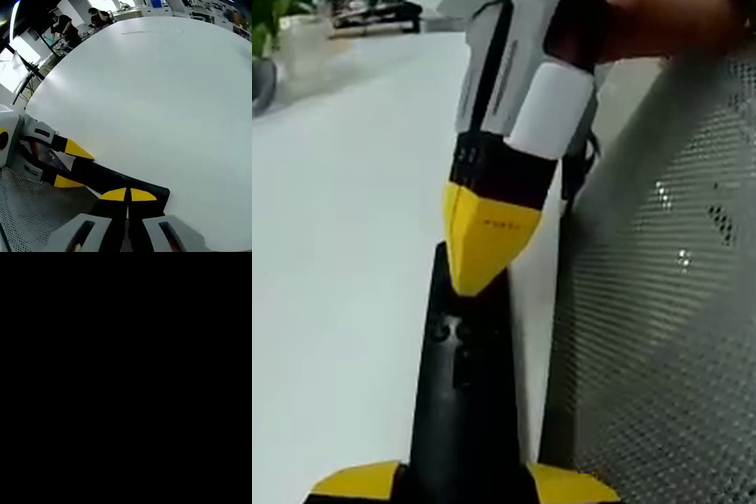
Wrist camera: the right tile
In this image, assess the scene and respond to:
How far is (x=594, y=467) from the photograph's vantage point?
12.9cm

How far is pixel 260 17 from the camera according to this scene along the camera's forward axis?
0.415 m

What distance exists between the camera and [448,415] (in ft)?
0.395

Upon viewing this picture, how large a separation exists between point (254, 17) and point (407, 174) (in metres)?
0.451

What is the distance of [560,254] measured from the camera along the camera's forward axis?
0.223 m

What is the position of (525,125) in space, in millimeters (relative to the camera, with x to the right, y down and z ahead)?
(7, -40, 114)

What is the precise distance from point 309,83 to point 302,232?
44.6 cm

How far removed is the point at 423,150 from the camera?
335 mm

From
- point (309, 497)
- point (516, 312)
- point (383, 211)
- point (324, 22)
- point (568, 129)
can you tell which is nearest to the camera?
point (309, 497)

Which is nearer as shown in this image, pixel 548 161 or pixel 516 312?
pixel 548 161

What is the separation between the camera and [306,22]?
0.462 metres

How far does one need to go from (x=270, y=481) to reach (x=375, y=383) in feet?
0.211

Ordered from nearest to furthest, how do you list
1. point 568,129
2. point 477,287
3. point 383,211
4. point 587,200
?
point 568,129
point 477,287
point 587,200
point 383,211

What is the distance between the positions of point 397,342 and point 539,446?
0.264 feet

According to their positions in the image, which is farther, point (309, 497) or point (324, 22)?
point (324, 22)

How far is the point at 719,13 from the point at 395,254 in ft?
0.709

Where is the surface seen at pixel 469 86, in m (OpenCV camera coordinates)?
(-0.013, -0.072, 0.151)

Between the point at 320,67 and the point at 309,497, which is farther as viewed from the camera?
the point at 320,67

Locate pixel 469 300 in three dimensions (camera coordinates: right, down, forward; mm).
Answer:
(-15, 21, 163)

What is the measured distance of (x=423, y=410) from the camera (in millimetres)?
127

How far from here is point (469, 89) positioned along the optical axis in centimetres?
15.1

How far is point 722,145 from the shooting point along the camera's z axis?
13.9cm

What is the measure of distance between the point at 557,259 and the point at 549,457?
4.54 inches
